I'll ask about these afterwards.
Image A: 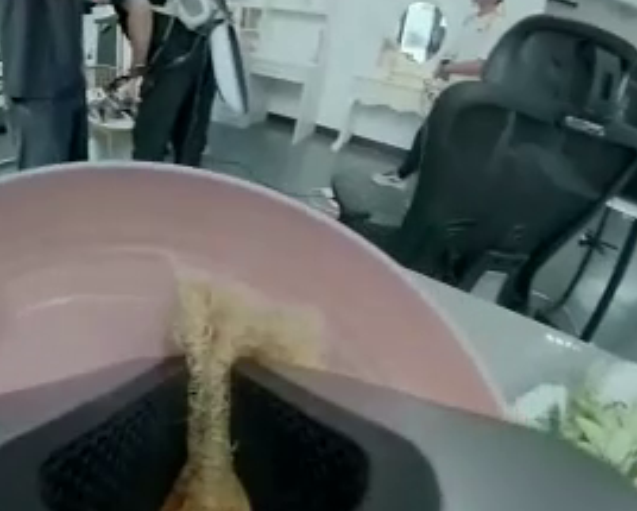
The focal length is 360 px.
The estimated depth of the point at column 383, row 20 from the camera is 2.84 m.
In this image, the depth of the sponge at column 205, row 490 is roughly 0.11 m.
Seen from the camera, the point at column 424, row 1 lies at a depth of 2.71 m.
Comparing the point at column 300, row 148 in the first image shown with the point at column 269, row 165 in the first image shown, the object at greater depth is the point at column 300, row 148 in the first image shown.
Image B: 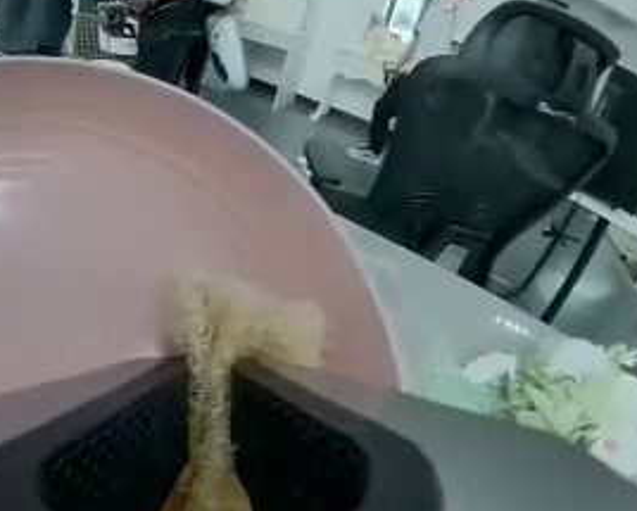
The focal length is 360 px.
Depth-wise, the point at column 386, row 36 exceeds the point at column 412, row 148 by 2.22 m.
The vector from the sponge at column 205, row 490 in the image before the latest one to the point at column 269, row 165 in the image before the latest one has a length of 2.75 m.
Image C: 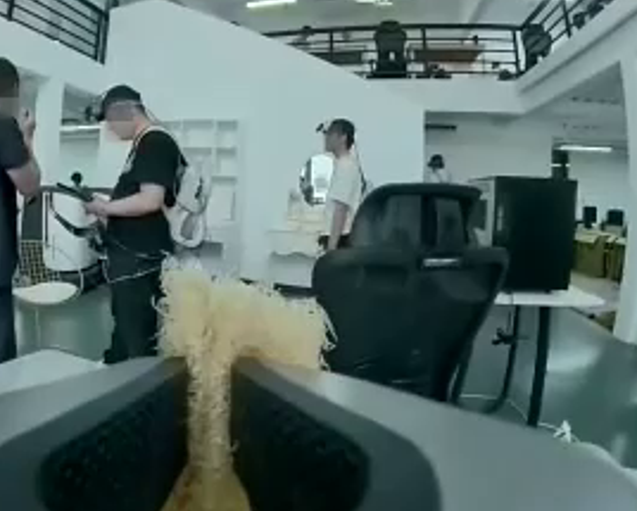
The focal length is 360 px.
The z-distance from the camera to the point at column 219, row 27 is 3.25 m.
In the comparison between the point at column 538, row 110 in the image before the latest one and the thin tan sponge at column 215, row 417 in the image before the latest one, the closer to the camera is the thin tan sponge at column 215, row 417 in the image before the latest one.
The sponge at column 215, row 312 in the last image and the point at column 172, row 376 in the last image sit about 0.02 m from each other.
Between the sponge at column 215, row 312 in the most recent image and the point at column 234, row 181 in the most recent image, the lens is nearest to the sponge at column 215, row 312 in the most recent image.
